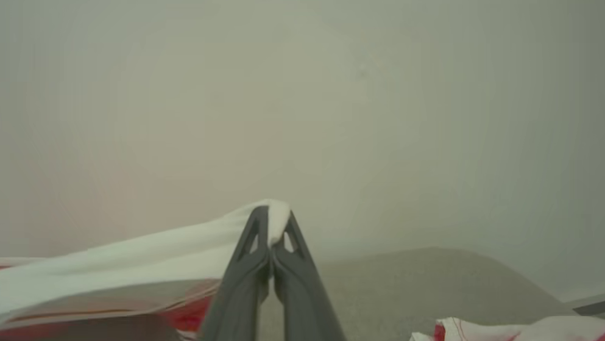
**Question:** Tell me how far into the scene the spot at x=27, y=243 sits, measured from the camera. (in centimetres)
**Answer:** 40.6

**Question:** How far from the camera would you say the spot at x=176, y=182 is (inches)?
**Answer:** 16.9

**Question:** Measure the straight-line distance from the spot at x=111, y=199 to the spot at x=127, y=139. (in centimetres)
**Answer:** 9.4

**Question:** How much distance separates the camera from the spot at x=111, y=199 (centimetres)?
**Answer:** 41.9

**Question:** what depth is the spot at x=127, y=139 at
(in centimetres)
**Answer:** 41.1

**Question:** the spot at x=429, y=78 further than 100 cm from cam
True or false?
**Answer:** false

